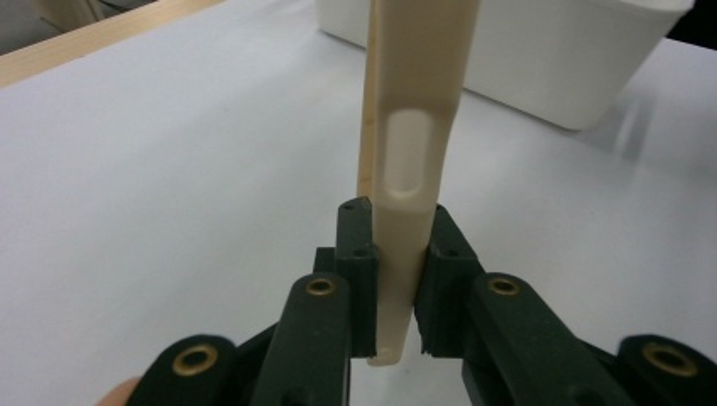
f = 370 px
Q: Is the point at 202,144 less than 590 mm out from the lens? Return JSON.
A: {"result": true}
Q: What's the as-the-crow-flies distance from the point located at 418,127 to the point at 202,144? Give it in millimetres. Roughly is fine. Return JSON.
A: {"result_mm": 226}
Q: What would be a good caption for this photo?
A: A dark gripper holds a long cream-coloured object above a white surface.
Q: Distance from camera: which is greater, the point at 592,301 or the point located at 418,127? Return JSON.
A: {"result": "point at 592,301"}
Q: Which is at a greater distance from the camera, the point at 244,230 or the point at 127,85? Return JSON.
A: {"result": "point at 127,85"}
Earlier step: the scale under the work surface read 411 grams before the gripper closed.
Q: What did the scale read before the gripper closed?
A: The scale read 411 grams before the gripper closed.
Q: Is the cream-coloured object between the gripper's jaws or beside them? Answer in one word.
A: Between
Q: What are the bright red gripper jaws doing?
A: The jaws are dark green or black, not red; they're gripping something.
